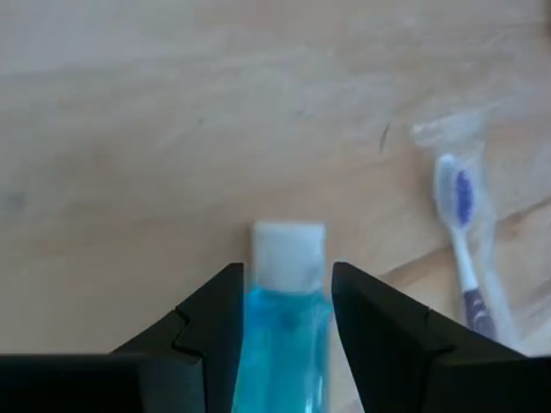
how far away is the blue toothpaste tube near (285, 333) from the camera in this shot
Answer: 11.7 cm
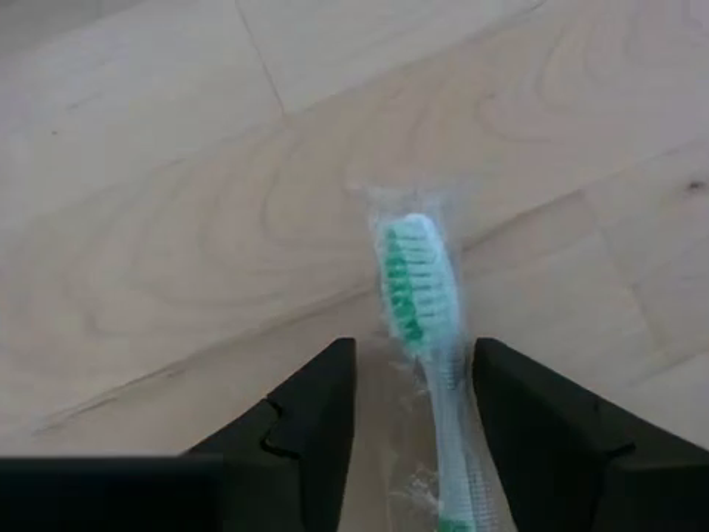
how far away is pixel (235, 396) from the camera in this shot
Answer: 9.6 cm
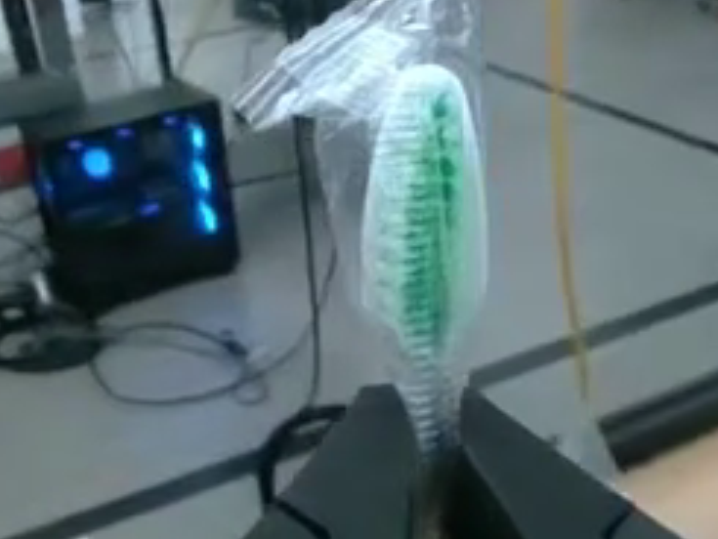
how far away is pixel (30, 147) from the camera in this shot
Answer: 223.8 cm
